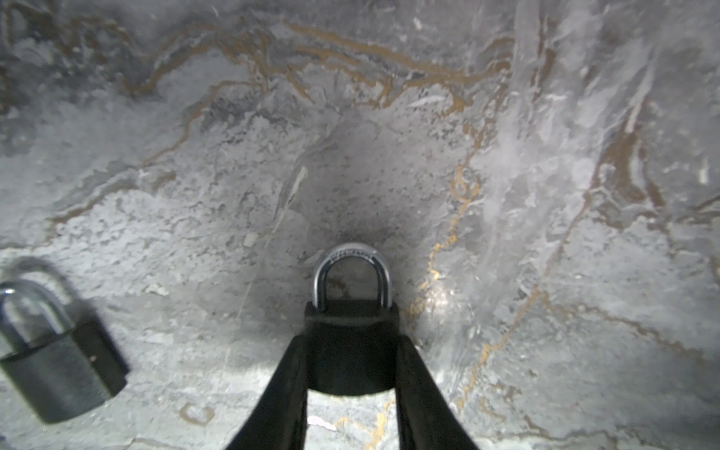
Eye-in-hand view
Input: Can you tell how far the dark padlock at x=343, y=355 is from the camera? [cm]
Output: 7.8 cm.
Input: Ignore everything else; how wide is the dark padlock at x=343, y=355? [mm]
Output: 31 mm.
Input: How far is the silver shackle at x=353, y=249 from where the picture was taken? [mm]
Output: 85 mm.
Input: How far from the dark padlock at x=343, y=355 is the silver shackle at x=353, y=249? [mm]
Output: 31 mm.
